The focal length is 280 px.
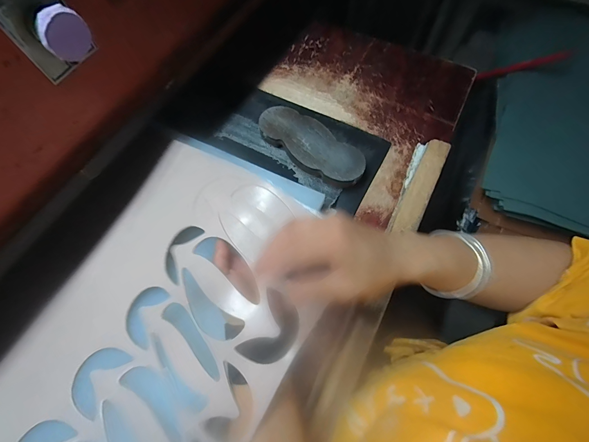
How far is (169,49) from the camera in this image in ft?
1.20

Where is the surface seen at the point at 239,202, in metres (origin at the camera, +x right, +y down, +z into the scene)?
(-0.064, -0.021, 0.323)

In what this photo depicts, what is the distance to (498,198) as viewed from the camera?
2.341 ft

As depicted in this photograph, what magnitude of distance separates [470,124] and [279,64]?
0.89 meters

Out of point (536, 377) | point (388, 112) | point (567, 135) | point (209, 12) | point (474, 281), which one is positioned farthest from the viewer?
point (567, 135)

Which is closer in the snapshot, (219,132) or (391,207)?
(391,207)

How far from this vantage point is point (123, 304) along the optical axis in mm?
325

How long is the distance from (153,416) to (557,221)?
2.951 feet

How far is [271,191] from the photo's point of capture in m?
0.33

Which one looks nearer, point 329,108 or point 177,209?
point 177,209

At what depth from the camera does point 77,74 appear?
293 mm

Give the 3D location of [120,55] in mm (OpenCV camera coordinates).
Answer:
(-199, -189, 318)

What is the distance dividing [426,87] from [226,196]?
1.501ft

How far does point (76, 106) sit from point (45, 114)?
0.101 ft

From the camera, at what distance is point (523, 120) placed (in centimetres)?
103.1

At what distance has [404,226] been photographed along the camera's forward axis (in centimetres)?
39.9

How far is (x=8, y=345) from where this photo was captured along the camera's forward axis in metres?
0.32

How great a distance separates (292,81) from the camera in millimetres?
555

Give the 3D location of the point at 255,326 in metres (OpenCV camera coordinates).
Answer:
(-0.036, 0.097, 0.254)

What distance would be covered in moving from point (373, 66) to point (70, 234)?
61.2 centimetres

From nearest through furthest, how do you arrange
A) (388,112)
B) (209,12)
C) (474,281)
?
(474,281)
(209,12)
(388,112)

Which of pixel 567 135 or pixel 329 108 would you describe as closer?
pixel 329 108

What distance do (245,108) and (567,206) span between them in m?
1.29
